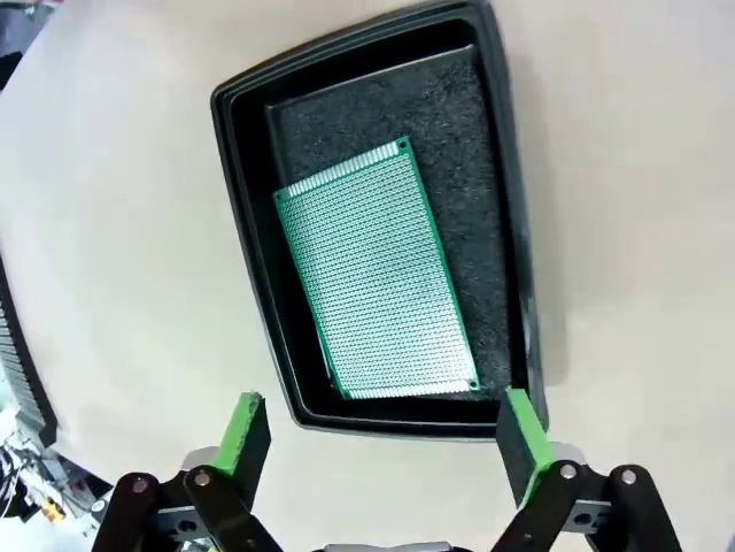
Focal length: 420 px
In this picture, how far from the camera is pixel (354, 282) (centimetres)? Number only.
20.2
nearer the camera? pixel (480, 304) or pixel (179, 253)
pixel (480, 304)
Let me know the depth of pixel (538, 220). Give it in centimetres. Number only.
17.1
Pixel (399, 415) is how far from the camera (centimetres)? Number only.
20.4
Quick check: how far is pixel (447, 61) from pixel (386, 315) (centimetres)? Number only.
12.1
Would pixel (386, 315) be farther from the viewpoint than pixel (447, 61)? Yes or no?
Yes
how far is it pixel (399, 415) to pixel (538, 220)
Give it in centimetres. Number only.
11.7
